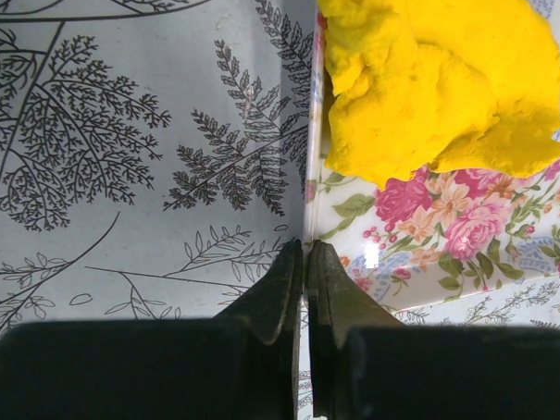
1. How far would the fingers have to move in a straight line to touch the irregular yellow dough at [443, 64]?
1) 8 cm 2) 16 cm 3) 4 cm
1) 8 cm
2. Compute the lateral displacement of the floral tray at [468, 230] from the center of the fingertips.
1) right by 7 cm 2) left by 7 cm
1) right by 7 cm
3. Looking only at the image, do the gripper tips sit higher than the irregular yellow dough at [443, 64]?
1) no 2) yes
1) no
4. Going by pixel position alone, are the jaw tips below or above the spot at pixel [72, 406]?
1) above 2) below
1) above
